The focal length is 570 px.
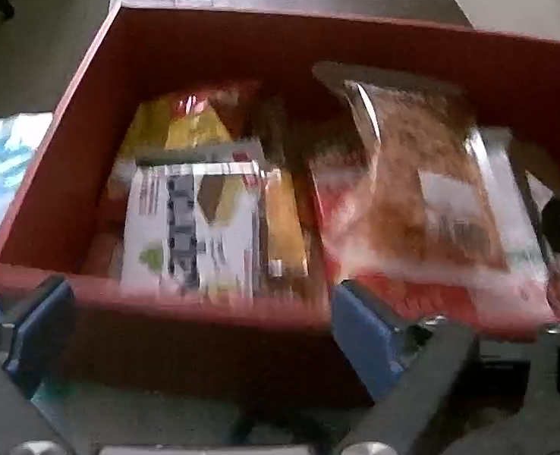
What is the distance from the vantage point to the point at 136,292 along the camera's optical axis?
16.7cm

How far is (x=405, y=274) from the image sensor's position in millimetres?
218

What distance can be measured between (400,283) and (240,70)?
0.151m

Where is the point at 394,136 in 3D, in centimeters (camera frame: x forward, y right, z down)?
(24.9, 5.2, -4.0)

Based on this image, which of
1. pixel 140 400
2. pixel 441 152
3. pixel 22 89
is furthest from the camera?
pixel 22 89

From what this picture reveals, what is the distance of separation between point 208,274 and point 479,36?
0.635ft

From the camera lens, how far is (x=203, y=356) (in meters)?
0.185

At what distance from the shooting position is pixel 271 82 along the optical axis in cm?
30.4

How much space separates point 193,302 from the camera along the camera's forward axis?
0.548ft

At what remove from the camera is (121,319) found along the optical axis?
0.170 metres

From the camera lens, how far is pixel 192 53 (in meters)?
0.293

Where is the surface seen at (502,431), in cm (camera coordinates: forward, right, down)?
(6.8, 3.0, 2.7)

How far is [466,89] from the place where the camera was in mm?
302

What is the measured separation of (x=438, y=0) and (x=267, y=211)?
0.270 metres

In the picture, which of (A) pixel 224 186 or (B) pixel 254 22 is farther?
(B) pixel 254 22

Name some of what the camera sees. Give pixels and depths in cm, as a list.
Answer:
- red box (349,55): 29.2 cm

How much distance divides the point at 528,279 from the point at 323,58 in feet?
0.510

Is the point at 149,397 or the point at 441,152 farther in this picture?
the point at 441,152
